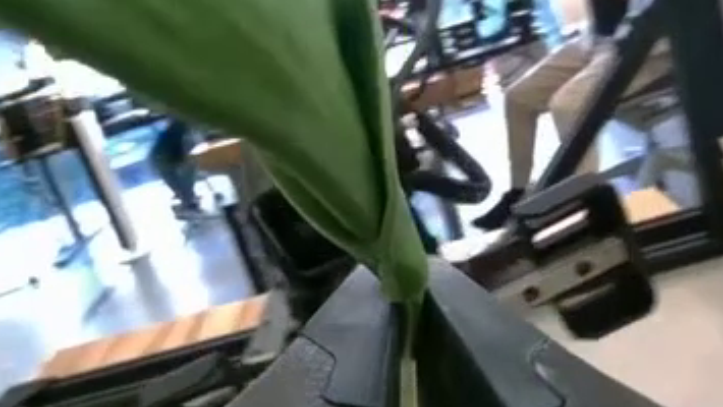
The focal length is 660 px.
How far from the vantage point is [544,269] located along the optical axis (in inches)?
8.98

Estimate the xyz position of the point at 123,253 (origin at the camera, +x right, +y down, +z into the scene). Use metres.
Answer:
(-1.439, 0.299, 3.953)

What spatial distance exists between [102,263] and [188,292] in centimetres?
108.7

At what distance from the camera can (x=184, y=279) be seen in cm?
328.2

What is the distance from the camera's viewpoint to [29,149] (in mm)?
3724

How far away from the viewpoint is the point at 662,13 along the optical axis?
1.647ft

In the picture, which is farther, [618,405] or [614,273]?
[614,273]

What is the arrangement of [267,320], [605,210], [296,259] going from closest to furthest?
[605,210], [296,259], [267,320]

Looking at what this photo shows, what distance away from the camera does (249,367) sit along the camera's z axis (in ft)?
1.989

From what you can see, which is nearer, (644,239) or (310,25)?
(310,25)

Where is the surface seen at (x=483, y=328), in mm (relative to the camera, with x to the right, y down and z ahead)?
(14, 15, 79)

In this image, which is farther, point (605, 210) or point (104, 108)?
point (104, 108)

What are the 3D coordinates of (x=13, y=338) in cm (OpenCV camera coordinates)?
(-172.9, 67.1, 324.1)

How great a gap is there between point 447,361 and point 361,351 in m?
0.013

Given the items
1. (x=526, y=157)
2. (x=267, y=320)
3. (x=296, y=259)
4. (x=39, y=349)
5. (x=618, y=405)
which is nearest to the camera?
(x=618, y=405)

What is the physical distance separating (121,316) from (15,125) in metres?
1.432

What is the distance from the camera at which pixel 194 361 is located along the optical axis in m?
0.646

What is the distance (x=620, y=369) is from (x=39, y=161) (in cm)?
406.8

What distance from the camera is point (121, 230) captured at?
12.441 ft

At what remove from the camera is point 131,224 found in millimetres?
3823

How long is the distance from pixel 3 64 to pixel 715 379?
4.225 metres

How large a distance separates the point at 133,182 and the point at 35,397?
3.511 meters

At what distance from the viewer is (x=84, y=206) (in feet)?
13.405
